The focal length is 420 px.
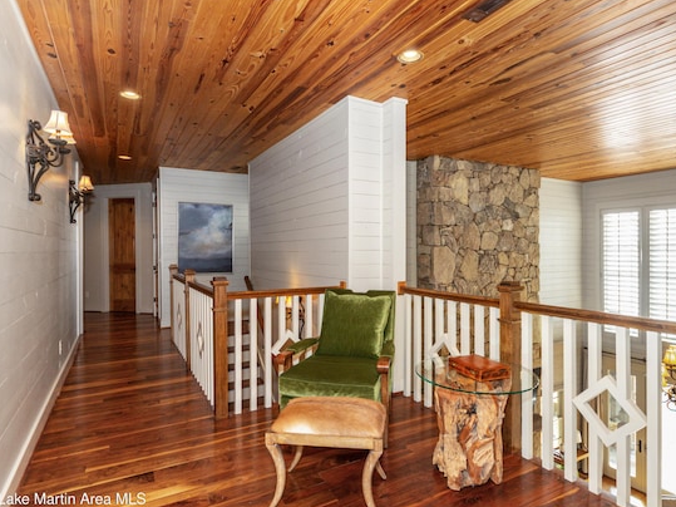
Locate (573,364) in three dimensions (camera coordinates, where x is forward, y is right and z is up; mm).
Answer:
(2471, 1406, -662)

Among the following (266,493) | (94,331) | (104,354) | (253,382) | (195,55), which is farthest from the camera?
(94,331)

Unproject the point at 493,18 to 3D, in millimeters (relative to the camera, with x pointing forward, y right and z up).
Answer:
(2384, 888, 1340)

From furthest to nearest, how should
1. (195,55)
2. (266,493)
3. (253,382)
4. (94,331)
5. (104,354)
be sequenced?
1. (94,331)
2. (104,354)
3. (253,382)
4. (195,55)
5. (266,493)

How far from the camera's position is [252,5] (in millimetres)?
2312

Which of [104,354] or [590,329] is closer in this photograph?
[590,329]

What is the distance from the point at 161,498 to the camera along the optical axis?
7.30ft

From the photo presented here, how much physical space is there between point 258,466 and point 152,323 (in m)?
5.52

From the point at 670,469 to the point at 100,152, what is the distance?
9.03 m

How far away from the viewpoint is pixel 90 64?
3047 millimetres

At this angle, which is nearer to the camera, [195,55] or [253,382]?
[195,55]

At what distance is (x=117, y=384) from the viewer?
4078mm

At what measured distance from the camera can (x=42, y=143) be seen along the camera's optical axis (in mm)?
2888

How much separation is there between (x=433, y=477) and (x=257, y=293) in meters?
1.84

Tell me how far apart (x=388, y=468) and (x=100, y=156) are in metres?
5.68

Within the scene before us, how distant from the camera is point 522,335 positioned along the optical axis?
2723mm

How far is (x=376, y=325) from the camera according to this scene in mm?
3155

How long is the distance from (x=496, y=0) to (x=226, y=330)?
9.20ft

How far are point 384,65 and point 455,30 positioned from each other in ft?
2.04

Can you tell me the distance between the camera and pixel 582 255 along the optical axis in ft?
25.0

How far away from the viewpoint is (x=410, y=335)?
146 inches

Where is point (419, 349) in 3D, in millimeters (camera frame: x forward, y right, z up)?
(3592, 702, -824)

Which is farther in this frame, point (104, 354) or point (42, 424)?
point (104, 354)
